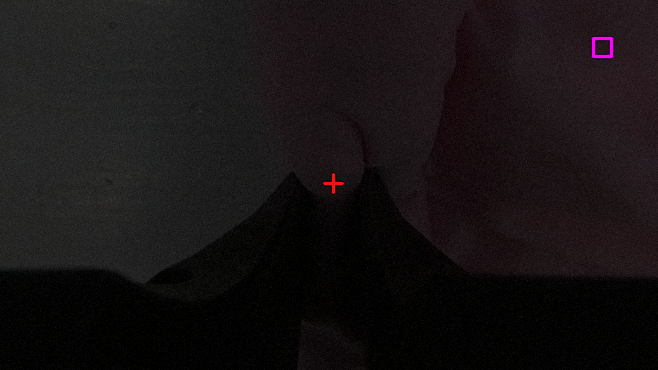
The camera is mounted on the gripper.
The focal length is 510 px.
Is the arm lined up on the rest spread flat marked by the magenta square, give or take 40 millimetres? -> no
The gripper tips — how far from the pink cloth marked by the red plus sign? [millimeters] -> 19
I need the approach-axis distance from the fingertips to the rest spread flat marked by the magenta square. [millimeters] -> 31
